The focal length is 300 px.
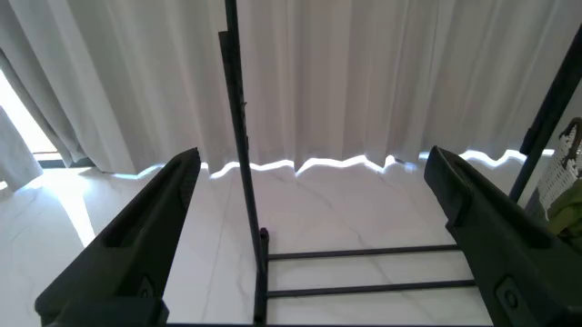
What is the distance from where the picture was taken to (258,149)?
1.467 meters

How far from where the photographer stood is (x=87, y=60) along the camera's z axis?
46.44 inches

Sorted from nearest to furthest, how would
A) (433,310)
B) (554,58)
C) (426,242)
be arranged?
(433,310)
(426,242)
(554,58)

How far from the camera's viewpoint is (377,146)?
4.716ft

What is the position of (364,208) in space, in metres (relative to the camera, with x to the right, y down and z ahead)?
(0.314, 0.181, 1.231)

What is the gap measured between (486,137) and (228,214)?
1.306 metres

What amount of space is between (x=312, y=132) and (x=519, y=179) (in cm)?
85.7

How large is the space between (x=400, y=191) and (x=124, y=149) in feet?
4.256

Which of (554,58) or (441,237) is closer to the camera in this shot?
(441,237)

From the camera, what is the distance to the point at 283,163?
150.0 centimetres

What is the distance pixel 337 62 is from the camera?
1.246m

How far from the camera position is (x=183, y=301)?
2.942ft

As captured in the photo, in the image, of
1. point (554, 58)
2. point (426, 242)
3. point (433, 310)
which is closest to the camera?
point (433, 310)

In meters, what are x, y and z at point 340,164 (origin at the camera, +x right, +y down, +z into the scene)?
(0.261, -0.002, 1.495)

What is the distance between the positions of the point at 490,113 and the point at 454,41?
0.434 meters

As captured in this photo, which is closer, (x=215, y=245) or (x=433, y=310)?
(x=433, y=310)

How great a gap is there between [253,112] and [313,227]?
23.12 inches

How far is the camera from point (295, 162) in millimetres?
1441

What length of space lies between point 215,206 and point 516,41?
143.5cm

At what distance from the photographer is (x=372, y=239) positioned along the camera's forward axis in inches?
42.98

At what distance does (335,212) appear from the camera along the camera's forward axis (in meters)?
1.220

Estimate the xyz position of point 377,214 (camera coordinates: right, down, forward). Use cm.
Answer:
(36.1, 20.2, 119.8)

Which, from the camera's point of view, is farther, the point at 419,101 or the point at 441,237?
the point at 419,101
